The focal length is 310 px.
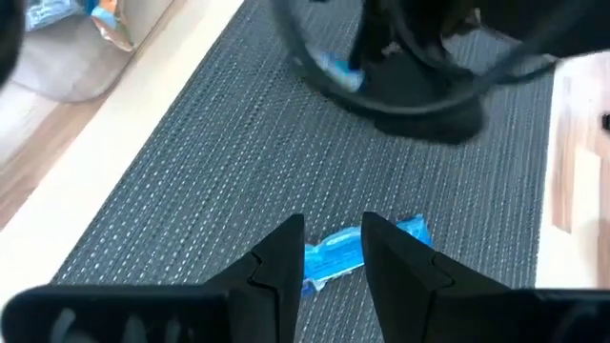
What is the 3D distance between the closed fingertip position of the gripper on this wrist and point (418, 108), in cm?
8.2

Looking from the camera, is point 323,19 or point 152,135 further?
point 323,19

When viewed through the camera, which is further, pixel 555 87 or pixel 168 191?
pixel 555 87

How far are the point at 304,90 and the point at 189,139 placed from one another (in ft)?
0.368

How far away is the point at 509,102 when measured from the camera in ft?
1.132

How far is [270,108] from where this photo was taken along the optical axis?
0.273 meters

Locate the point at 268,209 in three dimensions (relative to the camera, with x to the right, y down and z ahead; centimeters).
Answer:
(-3.1, 2.7, 24.5)

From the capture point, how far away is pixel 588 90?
0.385 meters

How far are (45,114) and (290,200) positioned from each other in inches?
7.68

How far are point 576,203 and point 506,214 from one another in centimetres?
9.4

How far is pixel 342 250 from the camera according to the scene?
0.222m

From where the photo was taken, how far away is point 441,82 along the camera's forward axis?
16.0 centimetres

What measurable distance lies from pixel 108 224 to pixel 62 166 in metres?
0.055

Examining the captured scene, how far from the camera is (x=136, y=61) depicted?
10.18 inches

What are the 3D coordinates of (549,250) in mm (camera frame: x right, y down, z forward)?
(233, 72, 294)

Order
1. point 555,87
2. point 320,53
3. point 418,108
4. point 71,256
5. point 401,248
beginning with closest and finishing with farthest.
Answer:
point 401,248, point 418,108, point 71,256, point 320,53, point 555,87

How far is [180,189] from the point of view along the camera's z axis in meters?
0.234

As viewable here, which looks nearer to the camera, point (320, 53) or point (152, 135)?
point (152, 135)

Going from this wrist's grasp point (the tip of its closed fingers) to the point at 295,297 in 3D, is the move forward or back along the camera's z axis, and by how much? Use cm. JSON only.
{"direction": "back", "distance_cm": 2.4}

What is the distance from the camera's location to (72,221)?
211 mm

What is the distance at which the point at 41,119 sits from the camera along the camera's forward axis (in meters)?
0.227

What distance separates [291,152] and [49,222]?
0.586 feet

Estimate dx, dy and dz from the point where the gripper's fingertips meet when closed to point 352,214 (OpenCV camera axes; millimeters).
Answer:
(27, 14, 149)

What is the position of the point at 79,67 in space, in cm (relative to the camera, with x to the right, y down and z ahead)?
(-18.4, -8.7, 24.6)

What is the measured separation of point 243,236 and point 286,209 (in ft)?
0.130

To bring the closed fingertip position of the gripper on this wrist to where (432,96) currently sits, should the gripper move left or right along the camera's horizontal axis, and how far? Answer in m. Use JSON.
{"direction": "right", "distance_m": 0.053}

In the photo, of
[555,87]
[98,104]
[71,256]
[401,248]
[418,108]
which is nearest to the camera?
[401,248]
